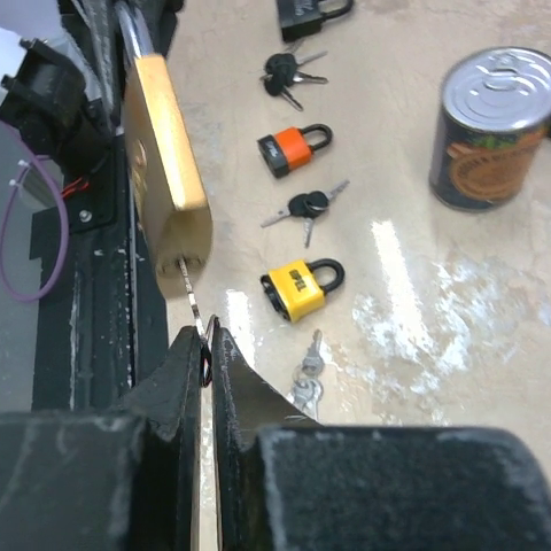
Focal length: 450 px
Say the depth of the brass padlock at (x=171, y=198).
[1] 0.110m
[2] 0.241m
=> 1
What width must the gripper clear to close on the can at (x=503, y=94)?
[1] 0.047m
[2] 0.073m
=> 2
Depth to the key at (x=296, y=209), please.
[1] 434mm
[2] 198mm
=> 1
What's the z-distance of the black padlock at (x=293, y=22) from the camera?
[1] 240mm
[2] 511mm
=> 2
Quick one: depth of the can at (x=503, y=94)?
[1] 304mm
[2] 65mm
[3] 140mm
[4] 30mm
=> 1
